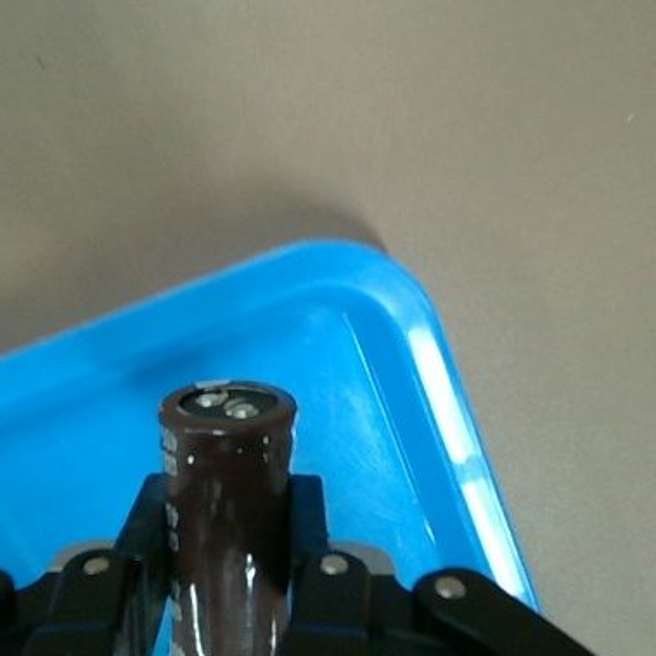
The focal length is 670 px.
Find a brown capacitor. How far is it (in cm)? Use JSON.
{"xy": [224, 428], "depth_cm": 13.0}
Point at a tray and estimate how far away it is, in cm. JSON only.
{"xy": [12, 459], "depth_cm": 23.5}
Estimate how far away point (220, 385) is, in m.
0.151
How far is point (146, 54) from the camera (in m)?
0.215
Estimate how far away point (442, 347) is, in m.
0.199
